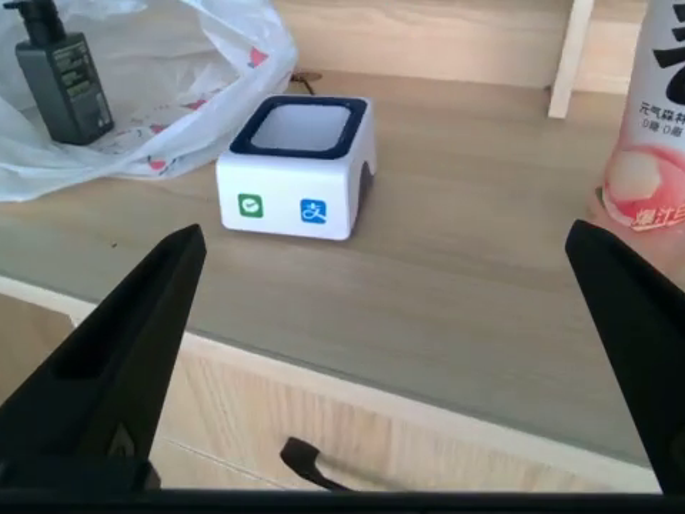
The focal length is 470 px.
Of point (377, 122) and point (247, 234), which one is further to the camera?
point (377, 122)

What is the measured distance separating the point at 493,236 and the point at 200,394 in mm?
234

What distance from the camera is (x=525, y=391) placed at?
0.235 meters

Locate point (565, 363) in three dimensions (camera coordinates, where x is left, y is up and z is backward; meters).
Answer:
(-0.119, -0.057, -0.247)

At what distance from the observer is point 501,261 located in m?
0.315

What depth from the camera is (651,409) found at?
0.283 feet

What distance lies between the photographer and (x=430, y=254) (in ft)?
1.067

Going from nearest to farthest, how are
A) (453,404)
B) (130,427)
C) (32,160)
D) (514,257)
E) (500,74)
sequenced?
(130,427)
(453,404)
(514,257)
(32,160)
(500,74)

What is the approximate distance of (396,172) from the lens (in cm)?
42.2

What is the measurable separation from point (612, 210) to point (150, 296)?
0.276 m

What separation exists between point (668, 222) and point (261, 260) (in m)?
0.254

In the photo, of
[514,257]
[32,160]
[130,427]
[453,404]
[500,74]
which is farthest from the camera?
[500,74]

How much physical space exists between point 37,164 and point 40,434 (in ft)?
1.480

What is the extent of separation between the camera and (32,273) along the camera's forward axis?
335 millimetres

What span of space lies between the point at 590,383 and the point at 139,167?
1.269ft

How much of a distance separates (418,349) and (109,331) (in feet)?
0.651

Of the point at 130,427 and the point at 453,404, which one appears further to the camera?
the point at 453,404

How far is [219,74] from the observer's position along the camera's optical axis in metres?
0.612

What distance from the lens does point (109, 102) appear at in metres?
0.558

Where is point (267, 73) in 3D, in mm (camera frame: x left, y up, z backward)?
(70, 170, -434)

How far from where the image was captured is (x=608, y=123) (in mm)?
478

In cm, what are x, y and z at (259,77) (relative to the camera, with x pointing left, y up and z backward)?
(7.8, 16.5, -43.2)

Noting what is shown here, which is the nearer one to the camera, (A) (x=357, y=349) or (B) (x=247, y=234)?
(A) (x=357, y=349)
